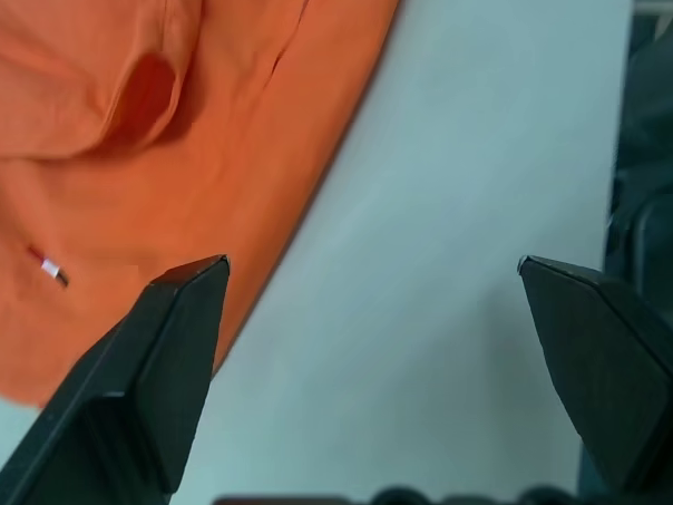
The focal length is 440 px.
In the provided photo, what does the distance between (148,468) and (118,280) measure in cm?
12.5

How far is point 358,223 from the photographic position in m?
0.155

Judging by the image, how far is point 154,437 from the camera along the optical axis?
62mm

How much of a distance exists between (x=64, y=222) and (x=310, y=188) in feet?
0.364

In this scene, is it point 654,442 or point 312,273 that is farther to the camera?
point 312,273

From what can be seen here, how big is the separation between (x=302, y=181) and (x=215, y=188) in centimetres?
3.7

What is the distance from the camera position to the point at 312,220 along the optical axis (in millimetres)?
162

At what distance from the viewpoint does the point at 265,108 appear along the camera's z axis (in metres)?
0.172

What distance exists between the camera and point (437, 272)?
0.458ft

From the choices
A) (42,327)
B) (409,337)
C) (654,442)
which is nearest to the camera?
(654,442)

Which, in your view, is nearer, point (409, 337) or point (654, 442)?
point (654, 442)

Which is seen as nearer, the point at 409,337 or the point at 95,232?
the point at 409,337

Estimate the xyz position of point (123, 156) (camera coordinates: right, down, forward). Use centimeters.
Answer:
(-9.2, -4.1, 18.8)

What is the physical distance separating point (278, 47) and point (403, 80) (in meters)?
0.056

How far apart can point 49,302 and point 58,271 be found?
13mm

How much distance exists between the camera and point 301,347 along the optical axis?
5.82 inches

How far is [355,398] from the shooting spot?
136 mm

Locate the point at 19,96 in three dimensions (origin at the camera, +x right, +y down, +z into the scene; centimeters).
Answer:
(-15.3, -7.6, 20.9)

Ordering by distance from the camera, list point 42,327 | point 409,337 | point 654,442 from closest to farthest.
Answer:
point 654,442 → point 409,337 → point 42,327

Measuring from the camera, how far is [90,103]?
199mm

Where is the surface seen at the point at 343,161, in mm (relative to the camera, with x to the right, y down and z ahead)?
(3, -35, 166)

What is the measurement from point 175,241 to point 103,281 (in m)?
0.036

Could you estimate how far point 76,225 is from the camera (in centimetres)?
18.5
